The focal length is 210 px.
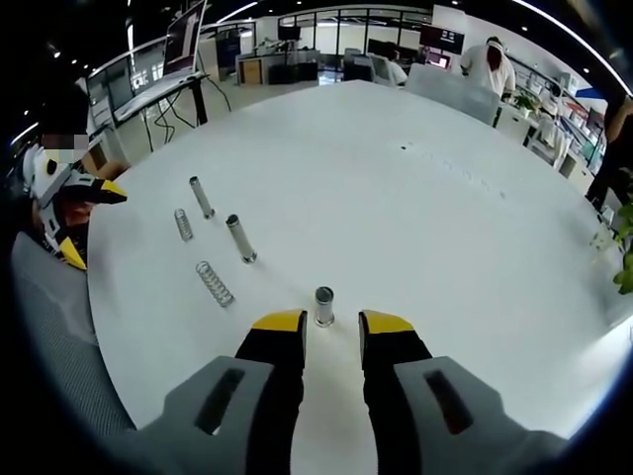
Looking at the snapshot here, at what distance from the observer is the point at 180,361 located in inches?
4.98

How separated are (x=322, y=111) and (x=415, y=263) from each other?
0.491m

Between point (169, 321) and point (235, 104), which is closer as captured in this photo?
point (169, 321)

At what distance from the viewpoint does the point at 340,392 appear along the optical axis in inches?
4.89

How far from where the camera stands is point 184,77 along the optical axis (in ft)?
1.230

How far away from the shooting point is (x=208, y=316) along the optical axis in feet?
0.534

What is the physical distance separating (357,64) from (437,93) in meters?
3.094

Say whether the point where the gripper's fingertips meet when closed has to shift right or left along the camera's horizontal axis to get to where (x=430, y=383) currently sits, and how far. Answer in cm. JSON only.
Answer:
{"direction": "right", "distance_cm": 3.1}

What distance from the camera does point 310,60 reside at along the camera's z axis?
3493 millimetres

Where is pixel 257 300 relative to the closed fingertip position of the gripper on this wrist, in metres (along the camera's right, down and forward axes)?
(-0.065, 0.004, 0.054)

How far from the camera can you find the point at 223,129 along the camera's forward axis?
0.461 metres

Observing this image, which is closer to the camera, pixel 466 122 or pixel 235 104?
pixel 466 122

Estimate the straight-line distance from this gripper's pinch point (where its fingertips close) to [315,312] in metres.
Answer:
0.051

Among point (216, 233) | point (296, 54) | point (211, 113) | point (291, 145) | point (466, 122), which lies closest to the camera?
point (216, 233)

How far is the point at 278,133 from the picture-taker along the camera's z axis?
43.4cm

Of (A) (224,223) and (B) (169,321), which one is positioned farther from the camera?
(A) (224,223)

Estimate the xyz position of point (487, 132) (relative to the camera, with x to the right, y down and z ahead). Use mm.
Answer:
(689, -409, 616)

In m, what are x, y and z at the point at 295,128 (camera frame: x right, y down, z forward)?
(-0.068, -0.237, 0.451)

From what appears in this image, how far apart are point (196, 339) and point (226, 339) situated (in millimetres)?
31

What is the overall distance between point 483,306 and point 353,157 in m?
0.320

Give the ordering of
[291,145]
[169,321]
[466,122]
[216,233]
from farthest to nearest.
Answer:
[466,122] → [291,145] → [216,233] → [169,321]

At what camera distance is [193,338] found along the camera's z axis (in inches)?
5.69

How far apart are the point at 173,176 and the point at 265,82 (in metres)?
4.458

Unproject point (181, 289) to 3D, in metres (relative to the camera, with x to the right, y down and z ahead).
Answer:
(-0.151, 0.064, 0.179)

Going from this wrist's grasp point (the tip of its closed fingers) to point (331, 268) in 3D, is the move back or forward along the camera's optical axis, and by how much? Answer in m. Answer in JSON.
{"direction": "forward", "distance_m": 0.081}

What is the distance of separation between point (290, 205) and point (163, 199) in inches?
9.14

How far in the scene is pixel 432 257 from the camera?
0.712 ft
